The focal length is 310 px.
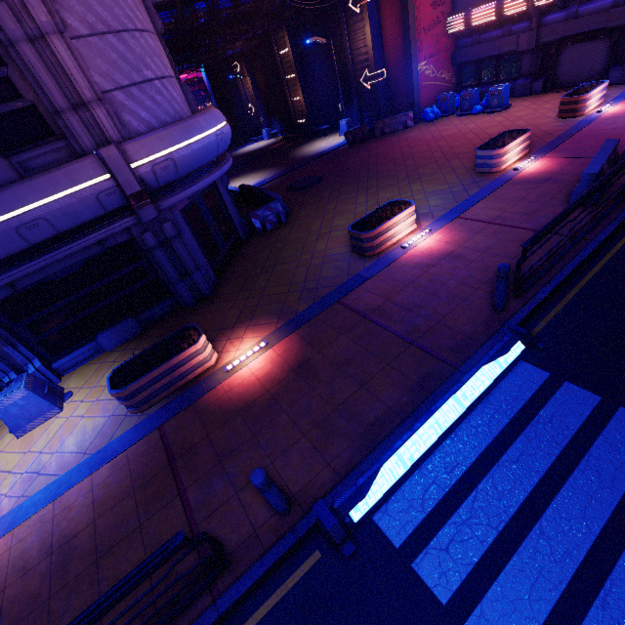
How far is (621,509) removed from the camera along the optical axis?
3777 millimetres

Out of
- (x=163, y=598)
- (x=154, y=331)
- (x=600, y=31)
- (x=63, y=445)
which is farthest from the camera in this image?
(x=600, y=31)

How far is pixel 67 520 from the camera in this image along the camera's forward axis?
18.1 feet

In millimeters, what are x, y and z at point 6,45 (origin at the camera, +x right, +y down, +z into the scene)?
(-6085, -5308, 6211)

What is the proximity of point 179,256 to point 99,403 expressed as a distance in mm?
4511

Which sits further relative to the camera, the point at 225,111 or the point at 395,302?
the point at 225,111

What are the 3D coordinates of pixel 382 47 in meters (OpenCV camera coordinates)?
(4.38, -16.64, 19.61)

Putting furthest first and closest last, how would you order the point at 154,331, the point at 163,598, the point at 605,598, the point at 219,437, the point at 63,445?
the point at 154,331
the point at 63,445
the point at 219,437
the point at 163,598
the point at 605,598

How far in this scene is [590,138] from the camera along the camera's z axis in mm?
11570

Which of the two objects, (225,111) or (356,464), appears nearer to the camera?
(356,464)

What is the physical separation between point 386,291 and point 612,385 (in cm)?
449

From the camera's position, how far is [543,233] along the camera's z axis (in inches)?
235

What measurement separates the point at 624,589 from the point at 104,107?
11.8 metres

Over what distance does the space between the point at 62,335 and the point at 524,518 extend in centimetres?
1118

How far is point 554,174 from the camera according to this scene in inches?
402

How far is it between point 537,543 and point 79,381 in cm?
1045

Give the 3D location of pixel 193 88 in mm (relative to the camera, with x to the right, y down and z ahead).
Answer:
(-17157, -32408, 45188)

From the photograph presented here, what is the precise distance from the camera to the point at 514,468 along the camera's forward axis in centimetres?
441

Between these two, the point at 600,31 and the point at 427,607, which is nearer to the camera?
the point at 427,607

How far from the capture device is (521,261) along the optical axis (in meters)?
5.95

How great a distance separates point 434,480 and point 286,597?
249 cm

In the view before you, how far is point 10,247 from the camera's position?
6.76m

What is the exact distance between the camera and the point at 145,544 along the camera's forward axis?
15.8 feet
